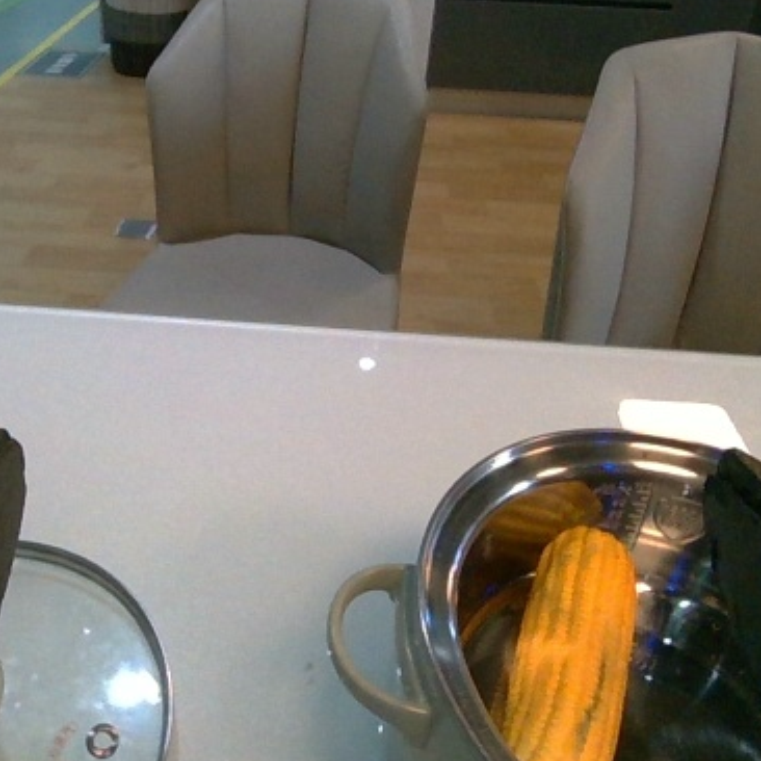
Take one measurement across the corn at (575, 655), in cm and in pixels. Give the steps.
Physical span: about 4.9 cm
Endpoints: (516, 644), (627, 665)
Span in pixels = sqrt((627 - 516)^2 + (665 - 644)^2) = 113 px
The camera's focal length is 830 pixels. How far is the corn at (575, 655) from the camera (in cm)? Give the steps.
Depth = focal length * physical span / span in pixels = 830 * 4.9 / 113 = 36.0 cm
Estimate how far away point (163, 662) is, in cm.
45.7
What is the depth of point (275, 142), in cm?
151.7
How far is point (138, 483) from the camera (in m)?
0.60
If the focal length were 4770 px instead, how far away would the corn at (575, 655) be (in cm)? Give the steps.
Depth = focal length * physical span / span in pixels = 4770 * 4.9 / 113 = 206.8 cm
